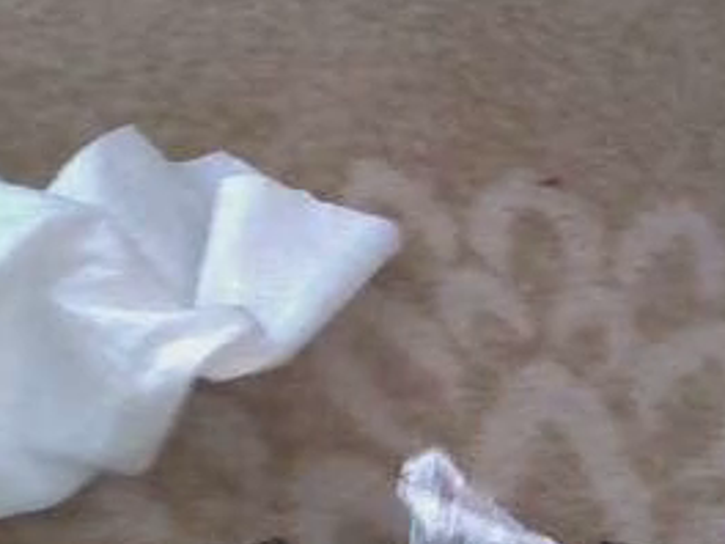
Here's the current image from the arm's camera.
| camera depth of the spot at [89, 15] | 38.9 cm |
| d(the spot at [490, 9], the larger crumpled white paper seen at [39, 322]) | 27.1 cm |
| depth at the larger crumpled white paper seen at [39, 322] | 21.2 cm |
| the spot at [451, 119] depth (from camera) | 36.2 cm |
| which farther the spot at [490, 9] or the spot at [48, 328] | the spot at [490, 9] |
